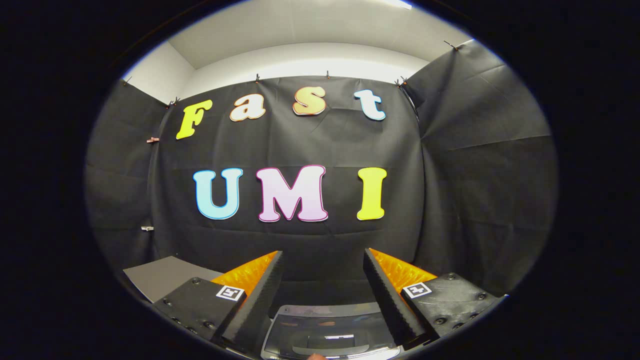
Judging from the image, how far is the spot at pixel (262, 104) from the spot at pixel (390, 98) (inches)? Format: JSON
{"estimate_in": 31.1}
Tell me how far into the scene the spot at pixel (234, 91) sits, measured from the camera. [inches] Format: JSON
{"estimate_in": 30.9}
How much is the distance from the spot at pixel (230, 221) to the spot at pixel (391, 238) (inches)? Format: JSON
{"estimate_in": 33.4}
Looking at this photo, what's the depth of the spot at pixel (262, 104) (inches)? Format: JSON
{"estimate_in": 30.9}
